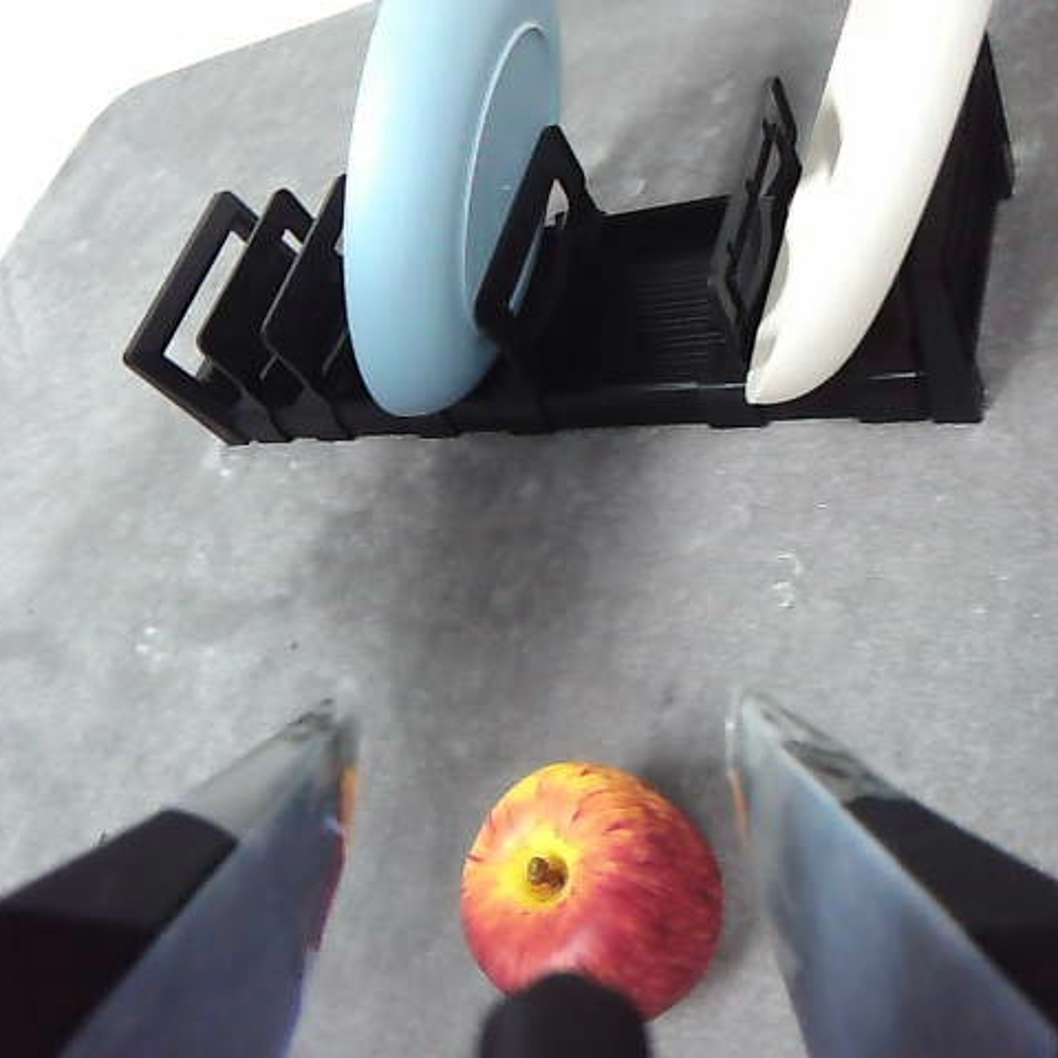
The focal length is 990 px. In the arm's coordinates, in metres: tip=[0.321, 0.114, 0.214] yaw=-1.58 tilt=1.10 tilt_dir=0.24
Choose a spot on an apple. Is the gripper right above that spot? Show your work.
Apple: pixel (596, 882)
Where the gripper would land: (856, 1030)
Offset right in the image ~ -0.049 m
Offset up in the image ~ 0.027 m
Image right, in the arm's axes = (cos(yaw), sin(yaw)) = (cos(-1.58), sin(-1.58)) = (-0.009, -1.000)
Image up, in the arm's axes = (-sin(yaw), cos(yaw)) = (1.000, -0.009)
Move = offset right * image right + offset up * image up = -0.049 * (-0.009, -1.000) + 0.027 * (1.000, -0.009) = (0.027, 0.049) m
New position = tip + move = (0.321, 0.114) + (0.027, 0.049) = (0.348, 0.163) m
Length of the move = sqrt(0.027**2 + 0.049**2) = 0.056 m
Lined up (within 0.02 m)? 0.056 >= 0.02, so no
